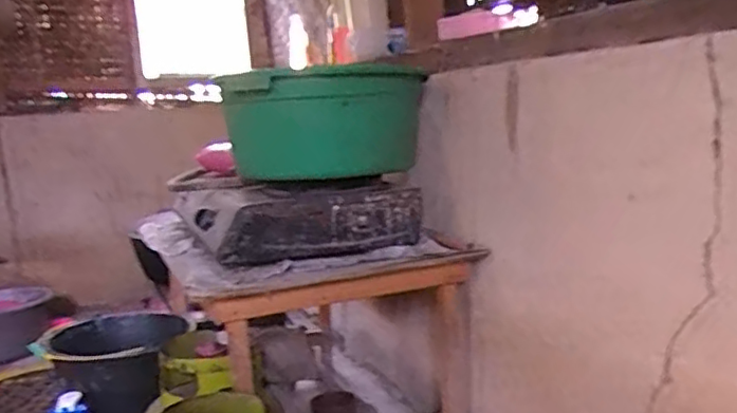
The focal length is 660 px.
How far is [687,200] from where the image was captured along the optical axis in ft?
2.737

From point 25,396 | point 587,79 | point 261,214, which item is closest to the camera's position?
point 587,79

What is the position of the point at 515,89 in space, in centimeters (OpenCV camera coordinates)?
(25.9, -20.7, 116.2)

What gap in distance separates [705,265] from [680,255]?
0.040 meters

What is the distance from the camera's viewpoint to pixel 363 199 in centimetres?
122.0

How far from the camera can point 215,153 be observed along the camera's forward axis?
1686 millimetres

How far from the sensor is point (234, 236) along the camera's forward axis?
1117mm

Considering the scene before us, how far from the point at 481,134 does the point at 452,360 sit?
0.459m

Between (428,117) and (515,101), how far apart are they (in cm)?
32.4

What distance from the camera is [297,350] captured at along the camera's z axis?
1497mm

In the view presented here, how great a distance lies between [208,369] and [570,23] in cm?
85.4

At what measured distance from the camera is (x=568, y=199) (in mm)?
1061

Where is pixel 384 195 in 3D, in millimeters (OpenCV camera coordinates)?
(30, -20, 1239)

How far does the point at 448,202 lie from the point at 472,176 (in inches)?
5.26

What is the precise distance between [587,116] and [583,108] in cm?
2.3

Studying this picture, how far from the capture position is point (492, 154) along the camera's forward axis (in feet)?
4.164

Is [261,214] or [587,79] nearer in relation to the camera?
[587,79]

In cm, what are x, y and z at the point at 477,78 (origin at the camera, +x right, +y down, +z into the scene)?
(20.5, -24.1, 124.3)

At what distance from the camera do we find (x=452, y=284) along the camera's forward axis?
4.260 feet

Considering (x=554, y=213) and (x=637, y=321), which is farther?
(x=554, y=213)

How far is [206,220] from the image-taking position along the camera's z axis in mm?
1228

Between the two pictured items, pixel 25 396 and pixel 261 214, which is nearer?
pixel 261 214

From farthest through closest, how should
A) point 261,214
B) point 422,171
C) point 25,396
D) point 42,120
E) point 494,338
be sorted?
point 42,120
point 25,396
point 422,171
point 494,338
point 261,214
